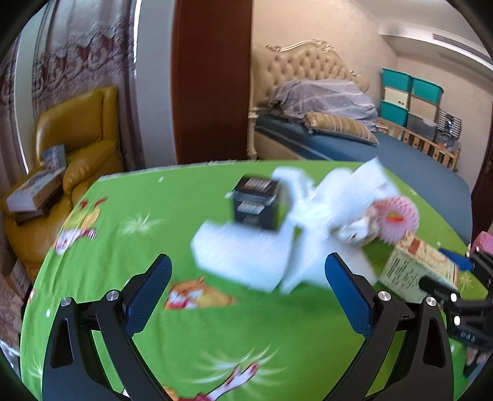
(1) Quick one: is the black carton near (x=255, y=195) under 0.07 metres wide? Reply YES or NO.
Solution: YES
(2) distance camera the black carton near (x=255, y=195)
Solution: 6.5 inches
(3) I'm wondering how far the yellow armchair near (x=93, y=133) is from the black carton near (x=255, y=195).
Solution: 56.5 inches
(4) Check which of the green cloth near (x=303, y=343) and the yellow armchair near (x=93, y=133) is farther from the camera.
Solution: the yellow armchair
